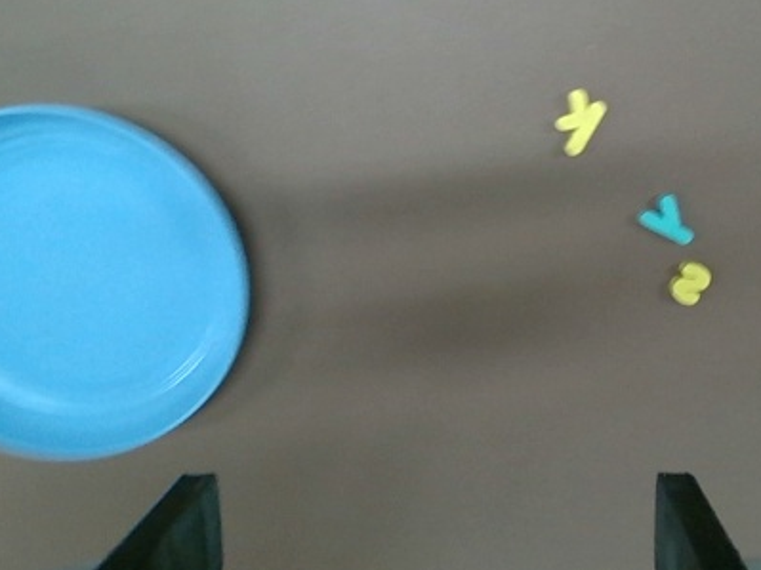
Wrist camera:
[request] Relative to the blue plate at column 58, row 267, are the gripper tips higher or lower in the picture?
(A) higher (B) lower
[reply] (B)
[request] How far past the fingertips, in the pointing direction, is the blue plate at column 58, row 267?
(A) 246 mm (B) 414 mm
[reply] (A)
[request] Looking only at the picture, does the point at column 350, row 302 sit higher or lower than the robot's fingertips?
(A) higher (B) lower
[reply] (A)
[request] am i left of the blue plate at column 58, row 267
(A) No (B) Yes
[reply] (A)
